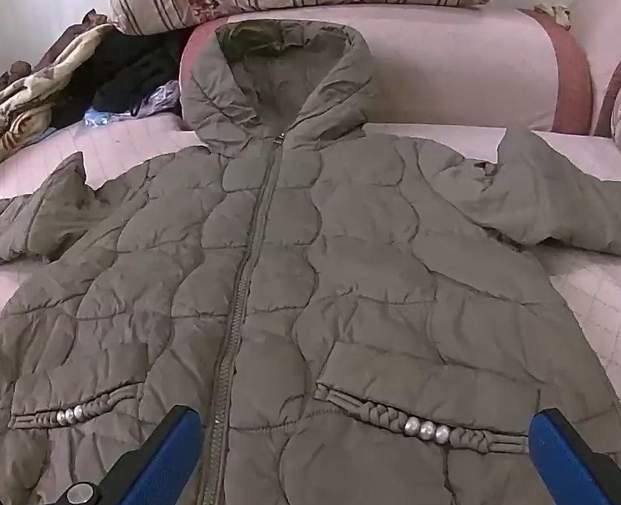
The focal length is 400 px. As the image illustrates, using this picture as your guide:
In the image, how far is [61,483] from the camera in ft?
0.620

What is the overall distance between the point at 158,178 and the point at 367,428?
1.366 feet

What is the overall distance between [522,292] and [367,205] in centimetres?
19.0

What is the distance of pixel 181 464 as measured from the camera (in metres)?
0.091

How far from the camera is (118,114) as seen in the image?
0.731 m

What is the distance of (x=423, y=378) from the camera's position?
0.230m

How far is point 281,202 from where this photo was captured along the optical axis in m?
0.431

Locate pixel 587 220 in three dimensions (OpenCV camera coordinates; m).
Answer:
(0.285, -0.041, 0.340)

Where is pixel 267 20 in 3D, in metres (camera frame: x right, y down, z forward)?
(-0.080, -0.372, 0.558)

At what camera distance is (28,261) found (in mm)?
408

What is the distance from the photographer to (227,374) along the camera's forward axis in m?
0.253

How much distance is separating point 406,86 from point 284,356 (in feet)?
1.836

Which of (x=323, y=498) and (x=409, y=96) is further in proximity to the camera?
(x=409, y=96)

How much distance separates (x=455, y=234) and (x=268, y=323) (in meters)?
0.198

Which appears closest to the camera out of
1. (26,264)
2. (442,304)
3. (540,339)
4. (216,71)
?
(540,339)

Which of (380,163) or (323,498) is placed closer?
(323,498)

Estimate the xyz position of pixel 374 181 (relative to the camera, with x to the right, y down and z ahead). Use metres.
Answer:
(0.072, -0.081, 0.444)

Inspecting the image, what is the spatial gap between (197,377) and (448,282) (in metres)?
0.201

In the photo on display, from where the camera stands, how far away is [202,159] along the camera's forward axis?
20.17 inches

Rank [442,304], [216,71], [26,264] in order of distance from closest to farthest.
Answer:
[442,304]
[26,264]
[216,71]

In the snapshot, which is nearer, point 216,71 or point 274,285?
point 274,285

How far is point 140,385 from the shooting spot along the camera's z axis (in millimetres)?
243

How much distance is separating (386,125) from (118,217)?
45.7 centimetres
